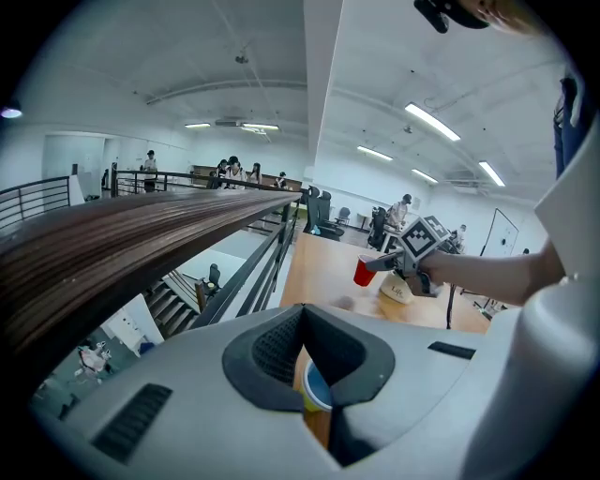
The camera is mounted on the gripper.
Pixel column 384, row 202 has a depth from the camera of 5.28 m.
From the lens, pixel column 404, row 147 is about 3.77 m away.
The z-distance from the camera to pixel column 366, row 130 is 3.70 m.
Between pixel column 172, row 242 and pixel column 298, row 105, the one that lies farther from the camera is pixel column 298, row 105.
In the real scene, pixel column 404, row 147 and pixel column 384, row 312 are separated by 5.83 m, point to point.
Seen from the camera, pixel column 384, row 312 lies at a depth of 0.36 m.
